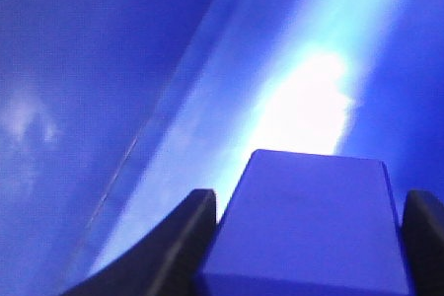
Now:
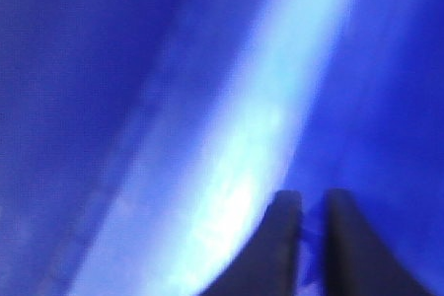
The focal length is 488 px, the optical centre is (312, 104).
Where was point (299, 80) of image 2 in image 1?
[365, 27]
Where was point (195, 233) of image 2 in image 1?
hidden
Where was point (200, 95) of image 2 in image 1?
[260, 31]
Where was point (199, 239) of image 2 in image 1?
hidden
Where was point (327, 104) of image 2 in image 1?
[391, 56]
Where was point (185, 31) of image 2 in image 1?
out of view
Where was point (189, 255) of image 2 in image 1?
hidden
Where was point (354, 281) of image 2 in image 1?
on the gripper
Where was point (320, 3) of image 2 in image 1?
out of view
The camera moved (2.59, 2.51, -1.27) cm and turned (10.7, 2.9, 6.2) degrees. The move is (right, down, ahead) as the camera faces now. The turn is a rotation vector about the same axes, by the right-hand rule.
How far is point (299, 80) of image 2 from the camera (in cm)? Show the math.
Same point in image 1: (365, 27)
Lens distortion: small
Without the rotation = (365, 27) rotated by (-10.7, -2.9, -6.2) degrees = (336, 115)
Shift in x = 336 − 299 = 37 px
Pixels from centre = 336 − 312 = 24 px
Depth = (focal length × move right − pixels from centre × move ahead) / shift = (488 × 2.59 − 24 × (-1.27)) / 37 = (1263.92 − (-30.48)) / 37 = 1294.4 / 37 = 35.0 cm
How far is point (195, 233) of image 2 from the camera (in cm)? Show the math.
Same point in image 1: hidden, so can't triangulate
Depth by eye ≈ 32.3 cm
